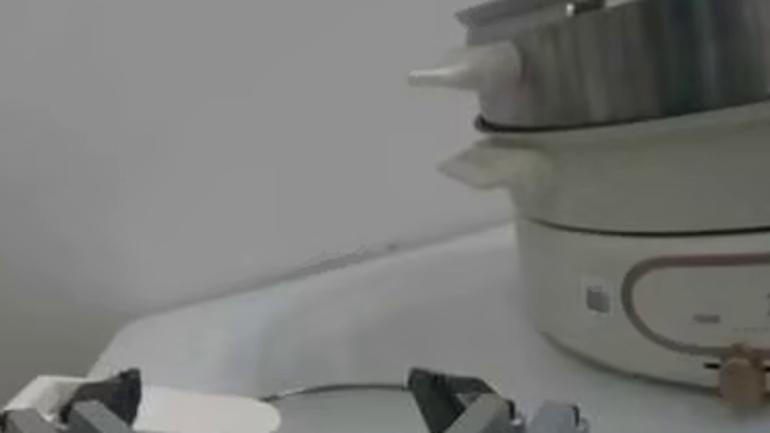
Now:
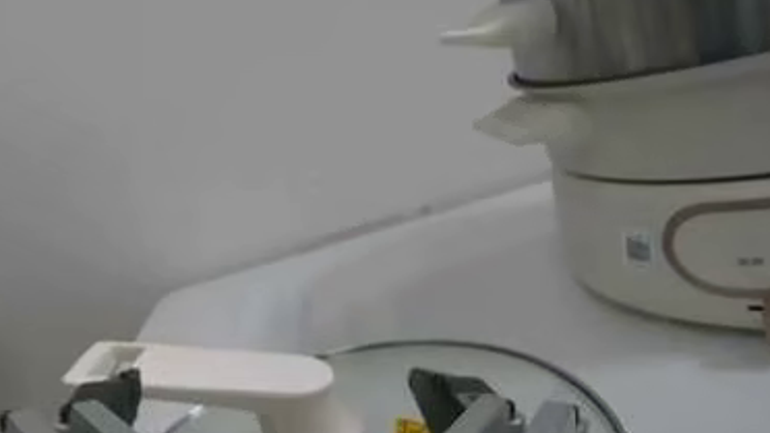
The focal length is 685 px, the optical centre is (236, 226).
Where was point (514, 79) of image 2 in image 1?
[480, 122]
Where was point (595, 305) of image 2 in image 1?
[555, 354]
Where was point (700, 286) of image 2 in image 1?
[657, 341]
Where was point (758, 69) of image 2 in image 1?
[719, 124]
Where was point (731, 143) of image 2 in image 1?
[692, 198]
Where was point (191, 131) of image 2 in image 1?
[159, 158]
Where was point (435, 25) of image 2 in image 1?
[407, 64]
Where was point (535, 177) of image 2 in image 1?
[501, 219]
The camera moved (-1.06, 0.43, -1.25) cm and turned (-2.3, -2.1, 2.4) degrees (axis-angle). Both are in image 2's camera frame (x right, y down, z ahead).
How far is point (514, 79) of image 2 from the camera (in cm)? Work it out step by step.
Match in image 1: (480, 122)
Lens distortion: small
Corrected for the turn = (480, 122) rotated by (2.3, 2.1, -2.4) degrees = (505, 81)
Shift in x = 505 − 514 = -9 px, too small to triangulate
Estimated depth ≈ 43.0 cm
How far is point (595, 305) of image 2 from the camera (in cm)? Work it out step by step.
Match in image 1: (555, 354)
Lens distortion: small
Corrected for the turn = (555, 354) rotated by (2.3, 2.1, -2.4) degrees = (589, 314)
Shift in y = 314 − 305 = 9 px, too small to triangulate
Estimated depth ≈ 44.1 cm
